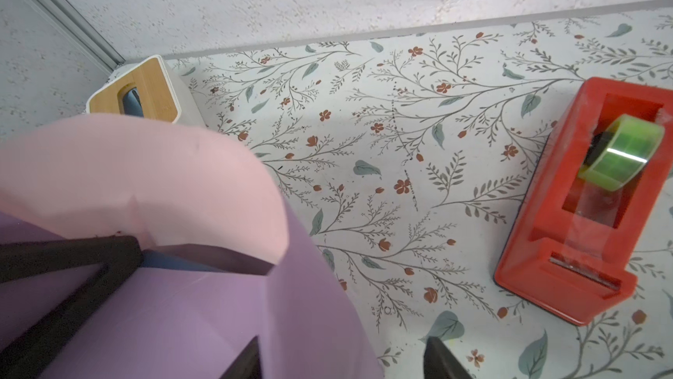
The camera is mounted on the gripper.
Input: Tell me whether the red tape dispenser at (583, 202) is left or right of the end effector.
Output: right
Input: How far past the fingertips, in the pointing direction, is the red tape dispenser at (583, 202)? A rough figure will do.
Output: 3 in
